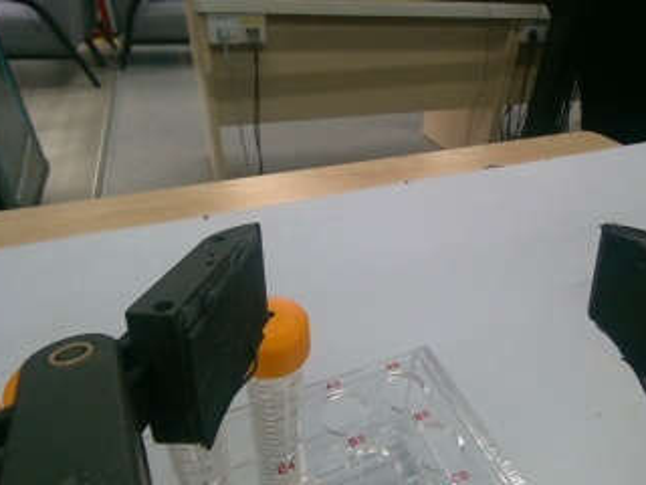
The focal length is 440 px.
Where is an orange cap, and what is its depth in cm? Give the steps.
Pixel: (283, 348)
Endpoints: (279, 376), (294, 301)
Apparent span = sqrt((294 - 279)**2 + (376 - 301)**2) = 76 px
Real span ~ 2.1 cm
Depth = focal length * real span / apparent span = 440 * 2.1 / 76 = 12.2 cm
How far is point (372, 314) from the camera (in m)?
0.297
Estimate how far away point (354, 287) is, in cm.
31.8
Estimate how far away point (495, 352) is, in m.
0.277
